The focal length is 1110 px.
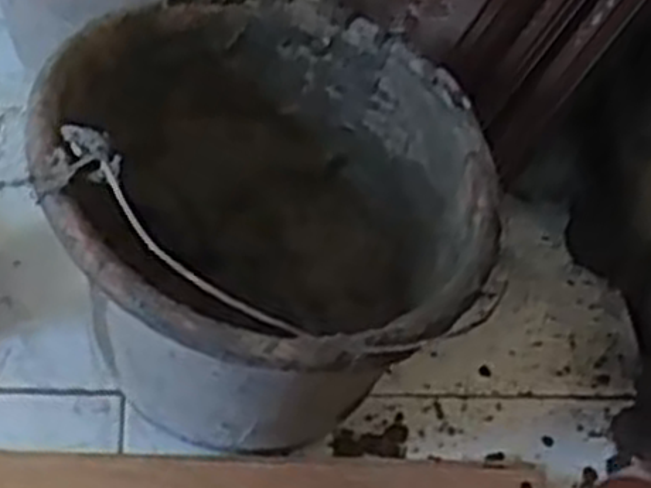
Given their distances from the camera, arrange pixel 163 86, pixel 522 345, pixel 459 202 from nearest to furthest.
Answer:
pixel 459 202, pixel 163 86, pixel 522 345

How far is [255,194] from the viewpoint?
768mm

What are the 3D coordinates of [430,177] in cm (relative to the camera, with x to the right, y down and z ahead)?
(6.6, -4.2, 69.7)

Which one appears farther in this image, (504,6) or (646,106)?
(646,106)

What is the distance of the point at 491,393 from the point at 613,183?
24.3cm

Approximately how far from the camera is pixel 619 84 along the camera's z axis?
32.31 inches

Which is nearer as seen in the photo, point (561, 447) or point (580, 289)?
point (561, 447)

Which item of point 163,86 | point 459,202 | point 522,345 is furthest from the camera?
point 522,345

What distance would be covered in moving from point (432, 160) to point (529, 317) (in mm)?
194

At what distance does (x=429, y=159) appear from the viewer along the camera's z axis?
0.69 metres

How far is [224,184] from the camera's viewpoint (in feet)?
2.51

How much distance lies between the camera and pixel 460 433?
2.500 feet

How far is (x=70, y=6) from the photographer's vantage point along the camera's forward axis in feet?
2.45

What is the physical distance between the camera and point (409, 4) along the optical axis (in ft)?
2.73

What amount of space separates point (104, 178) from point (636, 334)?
46.5 centimetres

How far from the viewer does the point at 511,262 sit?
0.85 m

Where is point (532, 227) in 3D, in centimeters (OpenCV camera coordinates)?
(16.6, -1.4, 90.1)

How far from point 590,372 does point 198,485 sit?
302 mm

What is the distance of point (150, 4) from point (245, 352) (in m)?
0.28

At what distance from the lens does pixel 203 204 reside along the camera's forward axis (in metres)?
0.77

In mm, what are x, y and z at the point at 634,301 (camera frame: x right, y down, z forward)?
(232, 43, 854)

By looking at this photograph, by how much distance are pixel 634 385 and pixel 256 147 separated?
0.32 meters

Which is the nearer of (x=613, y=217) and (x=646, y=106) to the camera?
(x=646, y=106)
